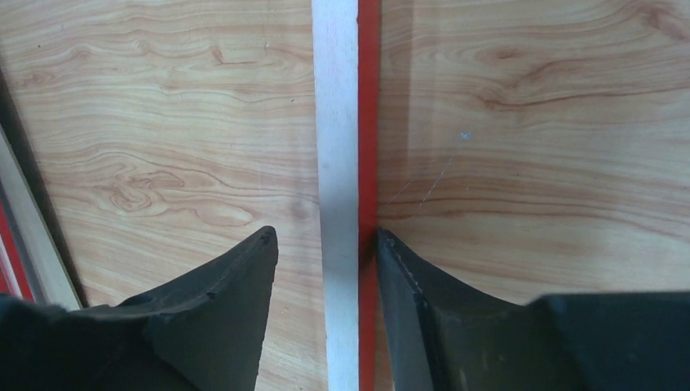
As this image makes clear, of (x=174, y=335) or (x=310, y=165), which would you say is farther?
(x=310, y=165)

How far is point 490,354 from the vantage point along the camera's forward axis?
48mm

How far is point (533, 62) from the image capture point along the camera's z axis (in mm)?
109

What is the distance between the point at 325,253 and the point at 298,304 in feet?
0.195

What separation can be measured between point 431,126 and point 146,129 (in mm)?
166

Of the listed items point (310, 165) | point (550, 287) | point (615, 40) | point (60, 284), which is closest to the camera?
point (615, 40)

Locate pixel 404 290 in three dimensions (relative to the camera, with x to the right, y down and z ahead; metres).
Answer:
(0.016, 0.026, 0.096)

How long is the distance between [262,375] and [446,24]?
0.218 metres

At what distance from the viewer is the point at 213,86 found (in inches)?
6.70

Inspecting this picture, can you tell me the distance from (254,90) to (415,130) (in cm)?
7.7

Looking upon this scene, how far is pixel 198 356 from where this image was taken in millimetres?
72

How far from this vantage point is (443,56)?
0.120 m

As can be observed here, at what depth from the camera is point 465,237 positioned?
0.443 feet

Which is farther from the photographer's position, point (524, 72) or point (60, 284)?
point (60, 284)

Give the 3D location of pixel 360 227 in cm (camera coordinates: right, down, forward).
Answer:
(0.6, 1.2, 13.5)

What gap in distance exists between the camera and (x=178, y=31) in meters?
0.170

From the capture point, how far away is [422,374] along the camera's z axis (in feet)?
0.243

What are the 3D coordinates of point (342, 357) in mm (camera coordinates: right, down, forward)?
(-1, 73, 156)

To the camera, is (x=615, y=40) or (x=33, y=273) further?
(x=33, y=273)

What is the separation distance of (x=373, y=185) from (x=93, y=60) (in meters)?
0.192

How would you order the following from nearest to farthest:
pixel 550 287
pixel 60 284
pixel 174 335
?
1. pixel 174 335
2. pixel 550 287
3. pixel 60 284

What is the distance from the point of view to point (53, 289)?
1.012ft

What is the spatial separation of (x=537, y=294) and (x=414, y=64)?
0.095 metres
